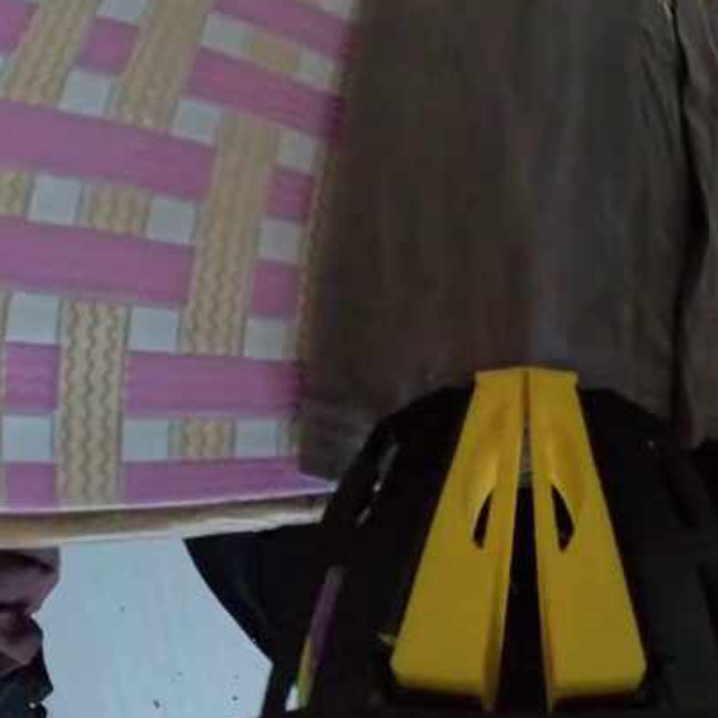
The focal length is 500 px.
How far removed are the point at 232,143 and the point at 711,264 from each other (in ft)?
0.94

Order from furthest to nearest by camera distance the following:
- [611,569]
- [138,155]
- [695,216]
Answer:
[695,216]
[138,155]
[611,569]

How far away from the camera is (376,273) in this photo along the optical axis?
0.475 feet

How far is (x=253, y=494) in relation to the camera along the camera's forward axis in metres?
0.13

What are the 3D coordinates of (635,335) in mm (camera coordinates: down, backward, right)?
(-12, -217, 133)

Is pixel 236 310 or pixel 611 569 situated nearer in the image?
pixel 611 569

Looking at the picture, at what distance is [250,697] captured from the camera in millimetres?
928

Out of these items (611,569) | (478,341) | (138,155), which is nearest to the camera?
(611,569)

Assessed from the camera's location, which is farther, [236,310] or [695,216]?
[695,216]

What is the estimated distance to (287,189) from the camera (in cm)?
13.0

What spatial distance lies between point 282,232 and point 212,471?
6.1 centimetres

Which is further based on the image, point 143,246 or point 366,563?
point 143,246

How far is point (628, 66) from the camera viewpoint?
0.702 feet

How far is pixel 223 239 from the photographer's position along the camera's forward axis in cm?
12.3

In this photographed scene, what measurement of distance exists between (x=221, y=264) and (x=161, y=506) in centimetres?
5.8

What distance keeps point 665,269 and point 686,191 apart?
64 millimetres

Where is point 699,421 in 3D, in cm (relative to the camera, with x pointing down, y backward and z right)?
(4.0, -25.8, 20.8)

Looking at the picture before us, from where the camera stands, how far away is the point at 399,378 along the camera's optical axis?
0.15 metres

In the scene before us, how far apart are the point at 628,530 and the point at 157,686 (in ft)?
3.48

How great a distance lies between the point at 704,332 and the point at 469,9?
23.3 cm

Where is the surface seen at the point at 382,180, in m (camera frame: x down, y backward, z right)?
(-0.051, -0.143, 0.005)

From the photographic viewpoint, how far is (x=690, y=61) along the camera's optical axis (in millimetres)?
251

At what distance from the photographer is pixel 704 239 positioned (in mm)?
251
